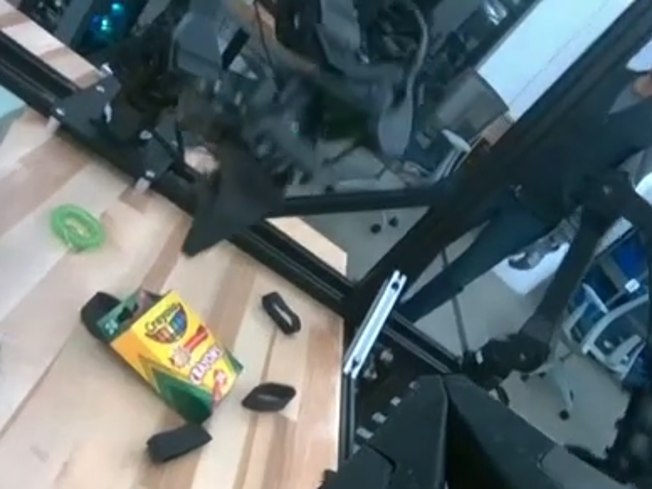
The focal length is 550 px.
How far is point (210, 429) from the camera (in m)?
0.47
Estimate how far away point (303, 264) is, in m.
0.76
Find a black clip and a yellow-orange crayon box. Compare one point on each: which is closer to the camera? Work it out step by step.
Black clip: at (276, 308), depth ≈ 65.3 cm
Yellow-orange crayon box: at (167, 343), depth ≈ 45.3 cm
Compare the depths: 45.3 < 65.3
Closer: yellow-orange crayon box
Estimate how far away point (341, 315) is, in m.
0.77
